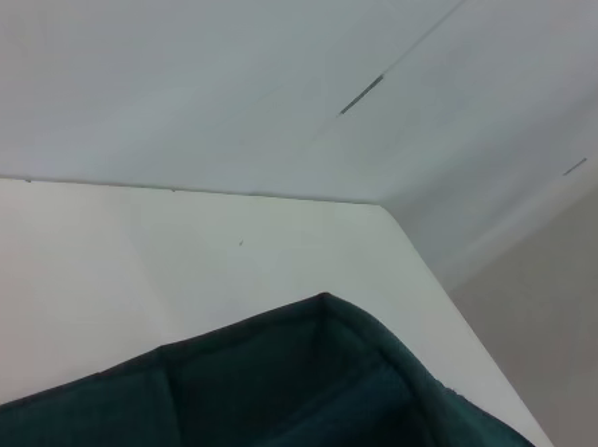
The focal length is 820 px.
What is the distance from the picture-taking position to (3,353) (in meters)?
0.38

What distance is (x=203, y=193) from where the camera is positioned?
0.61 metres

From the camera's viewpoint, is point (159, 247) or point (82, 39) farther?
point (159, 247)

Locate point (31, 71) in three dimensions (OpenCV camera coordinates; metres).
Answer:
(-0.129, -0.073, 0.393)

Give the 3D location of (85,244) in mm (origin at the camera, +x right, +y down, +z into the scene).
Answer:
(-125, 13, 477)

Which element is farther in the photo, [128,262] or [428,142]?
[428,142]

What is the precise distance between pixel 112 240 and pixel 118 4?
163 mm

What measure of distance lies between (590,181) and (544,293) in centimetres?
25.8

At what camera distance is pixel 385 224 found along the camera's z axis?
0.86 m

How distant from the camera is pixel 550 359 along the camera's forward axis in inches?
64.64

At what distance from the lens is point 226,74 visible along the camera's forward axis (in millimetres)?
490

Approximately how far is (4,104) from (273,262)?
0.28 m

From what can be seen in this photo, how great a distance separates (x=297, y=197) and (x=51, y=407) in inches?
15.38

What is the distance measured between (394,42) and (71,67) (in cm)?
25.0

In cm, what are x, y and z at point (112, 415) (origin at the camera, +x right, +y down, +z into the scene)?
(-9.0, 9.3, 39.6)

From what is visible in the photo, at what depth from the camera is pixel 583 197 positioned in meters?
1.61

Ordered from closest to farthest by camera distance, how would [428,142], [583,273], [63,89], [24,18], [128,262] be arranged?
[24,18] < [63,89] < [128,262] < [428,142] < [583,273]

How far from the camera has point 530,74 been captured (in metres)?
0.79

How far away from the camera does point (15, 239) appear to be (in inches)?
17.15

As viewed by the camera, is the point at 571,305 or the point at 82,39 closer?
the point at 82,39

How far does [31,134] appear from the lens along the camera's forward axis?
43.7cm

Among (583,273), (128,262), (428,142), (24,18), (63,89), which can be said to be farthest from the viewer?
(583,273)

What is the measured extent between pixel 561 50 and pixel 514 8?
0.534 feet
